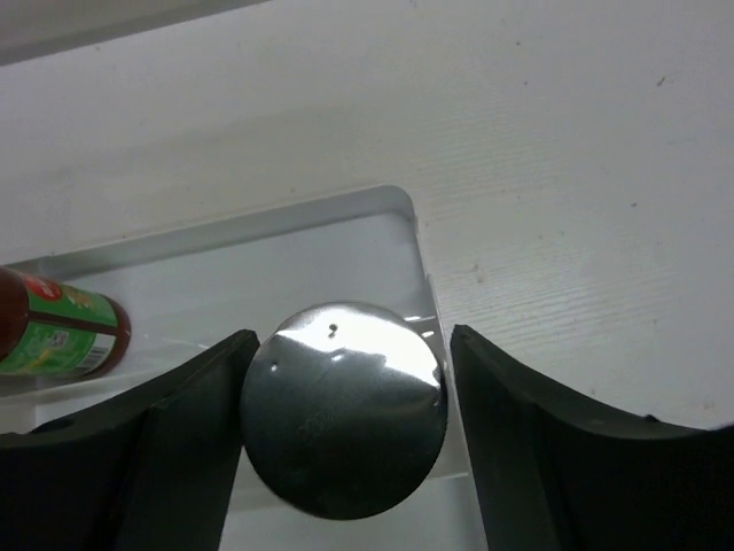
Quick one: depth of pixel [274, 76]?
329 millimeters

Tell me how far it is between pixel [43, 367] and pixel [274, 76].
240 millimeters

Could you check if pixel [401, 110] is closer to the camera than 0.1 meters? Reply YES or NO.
NO

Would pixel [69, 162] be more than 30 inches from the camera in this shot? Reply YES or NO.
NO

